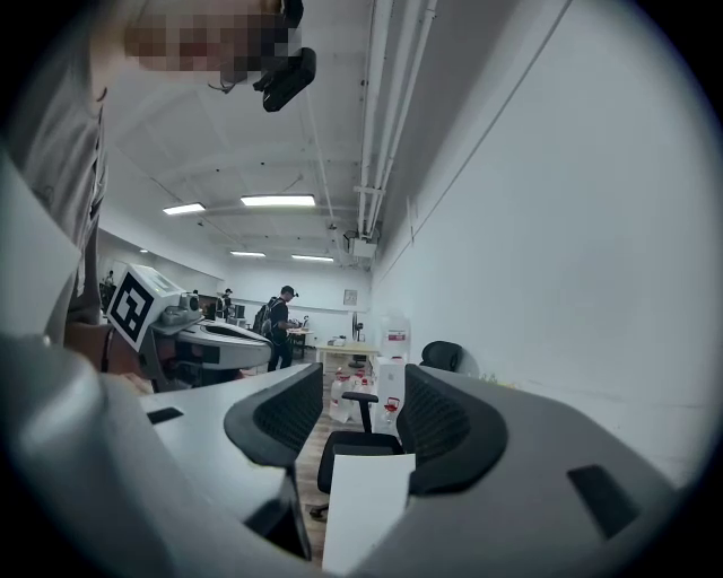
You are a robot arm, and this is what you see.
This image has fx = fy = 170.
point x=257, y=177 camera depth (metres) = 2.52
point x=343, y=152 camera depth (metres) = 2.15
point x=451, y=257 camera depth (metres) = 1.01
point x=411, y=189 camera depth (metres) = 1.81
point x=407, y=218 camera depth (metres) = 1.99
point x=355, y=306 camera depth (metres) = 4.91
estimated 3D distance, point x=355, y=306 to point x=407, y=218 (metres) = 3.35
point x=332, y=246 distance from lens (metres) = 4.67
